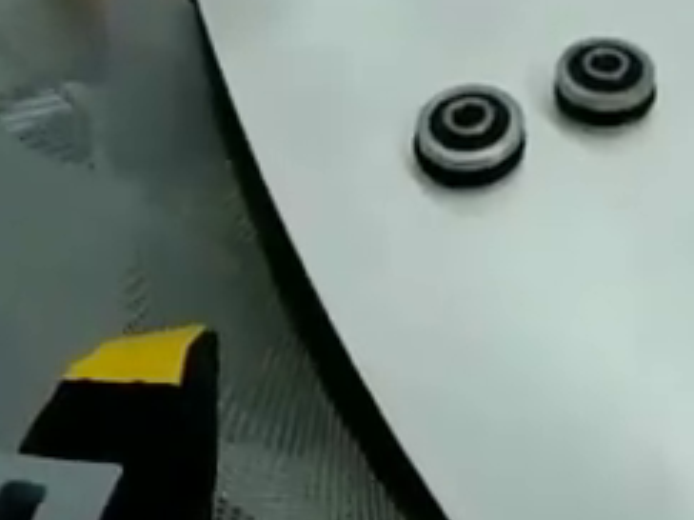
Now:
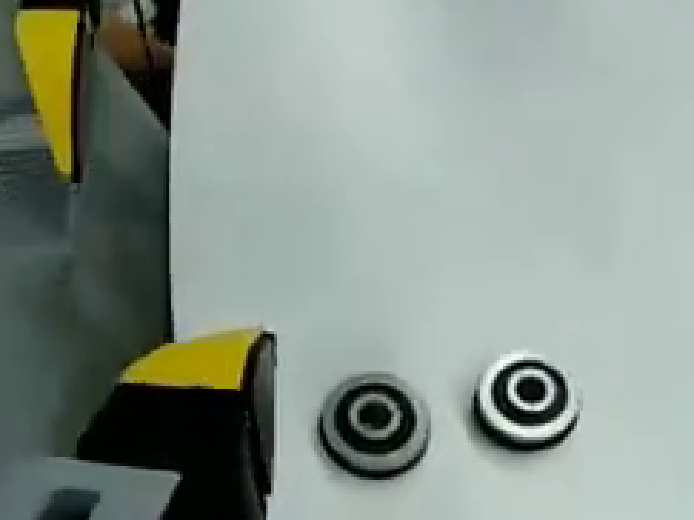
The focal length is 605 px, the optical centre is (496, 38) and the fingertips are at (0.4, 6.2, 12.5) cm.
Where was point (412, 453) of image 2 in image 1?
[507, 148]
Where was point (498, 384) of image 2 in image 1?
[574, 63]
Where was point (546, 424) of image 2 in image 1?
[627, 91]
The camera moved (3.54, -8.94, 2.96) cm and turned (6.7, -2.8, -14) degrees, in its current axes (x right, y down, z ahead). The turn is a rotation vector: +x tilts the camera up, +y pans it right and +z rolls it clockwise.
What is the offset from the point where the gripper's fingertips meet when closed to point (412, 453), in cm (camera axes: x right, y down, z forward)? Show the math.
Same point in image 1: (507, 148)
Lens distortion: too large to triangulate
Depth ≈ 18.6 cm
Right of the camera ≈ -3.1 cm
Down from the camera ≈ 15.4 cm
From the fingertips = (right, down, depth) - fingertips = (-3.1, 15.4, 18.6) - (0.4, 6.2, 12.5) = (-3.5, 9.2, 6.1) cm
Between the fingers? no
